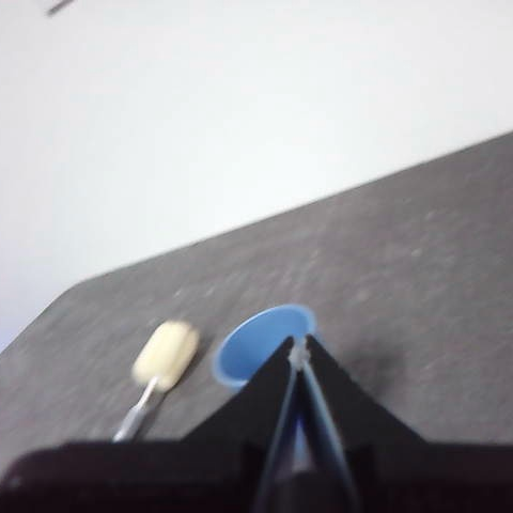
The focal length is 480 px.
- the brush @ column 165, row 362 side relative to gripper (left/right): Left
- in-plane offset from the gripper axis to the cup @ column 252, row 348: 38 mm to the left, 140 mm down
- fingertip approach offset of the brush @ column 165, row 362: 340 mm
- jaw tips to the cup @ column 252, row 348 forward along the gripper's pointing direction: 221 mm
